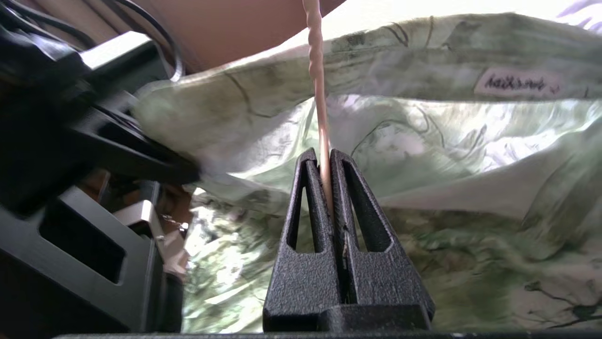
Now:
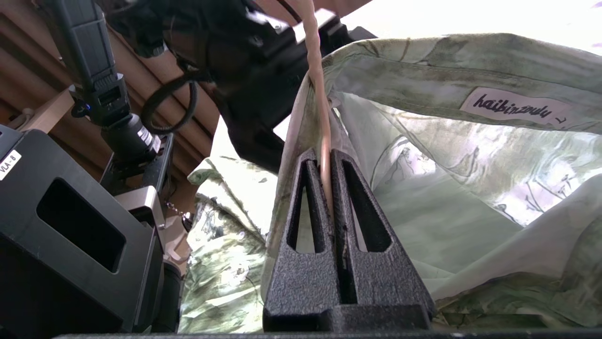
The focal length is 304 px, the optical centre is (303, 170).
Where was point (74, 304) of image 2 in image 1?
[80, 316]
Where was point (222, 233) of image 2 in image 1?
[216, 236]
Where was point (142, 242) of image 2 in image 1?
[142, 254]
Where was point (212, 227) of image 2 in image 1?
[207, 232]
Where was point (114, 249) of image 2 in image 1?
[115, 262]
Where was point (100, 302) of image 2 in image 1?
[106, 312]
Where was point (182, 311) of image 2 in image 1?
[185, 314]
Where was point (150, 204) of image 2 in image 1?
[147, 217]
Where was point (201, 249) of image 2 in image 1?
[198, 254]
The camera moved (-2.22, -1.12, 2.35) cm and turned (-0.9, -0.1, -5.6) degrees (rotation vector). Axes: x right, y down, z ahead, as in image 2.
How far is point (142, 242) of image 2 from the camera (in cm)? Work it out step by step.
Same point in image 1: (142, 254)
Lens distortion: small
With the camera's turn undone = (142, 254) rotated by (0.9, 0.1, 5.6) degrees = (136, 233)
Parallax in y = 233 - 242 = -9 px, too small to triangulate
Depth by eye ≈ 50.1 cm
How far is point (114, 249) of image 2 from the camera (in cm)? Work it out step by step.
Same point in image 1: (115, 262)
Lens distortion: small
With the camera's turn undone = (115, 262) rotated by (0.9, 0.1, 5.6) degrees = (109, 238)
Parallax in y = 238 - 249 = -11 px
Pixels from centre = 238 - 170 = 68 px
Depth = (focal length · move down - pixels from centre · move ahead) / parallax = (304 · (-1.12) - 68 · 2.35) / (-11) = (-340.48 - 159.8) / (-11) = -500.28 / (-11) = 45.5 cm
